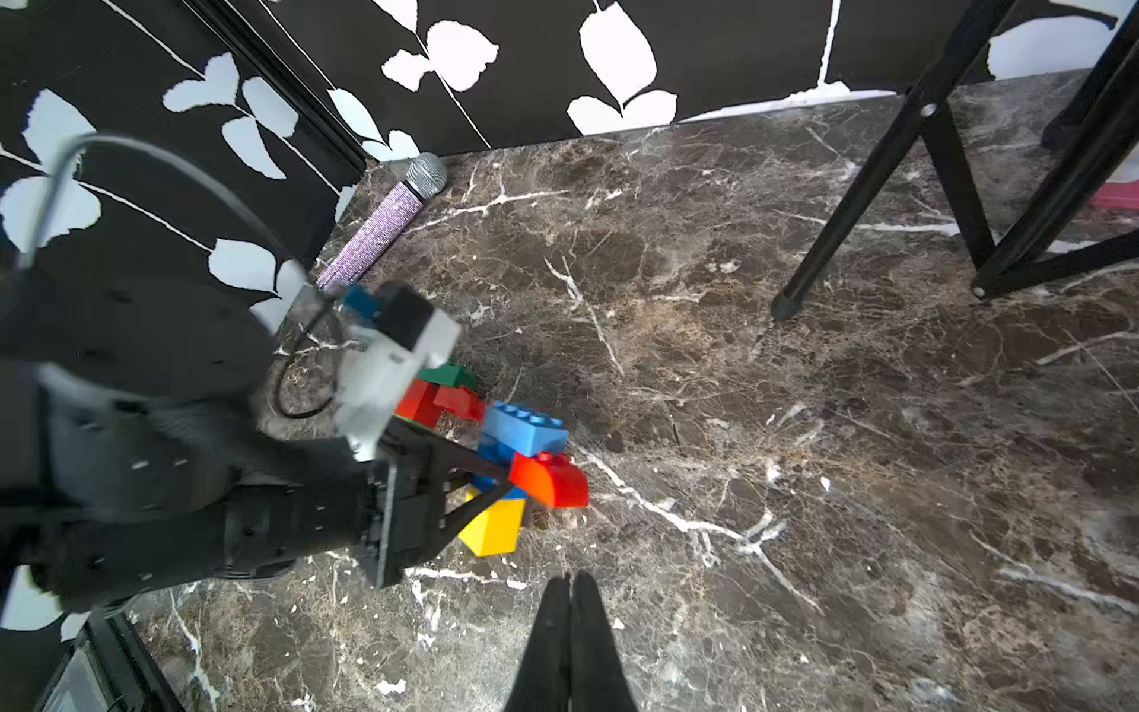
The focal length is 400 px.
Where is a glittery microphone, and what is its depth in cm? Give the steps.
Pixel: (425, 181)
Edge pixels: (335, 289), (439, 159)
Span in pixels = √((439 − 335)² + (289 − 159)²) = 166 px
Physical span ≈ 22.5 cm
Depth = focal length × physical span ÷ span in pixels = 400 × 22.5 ÷ 166 = 54.2 cm
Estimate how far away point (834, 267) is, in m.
0.312
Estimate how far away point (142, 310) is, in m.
0.138
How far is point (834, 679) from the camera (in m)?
0.224
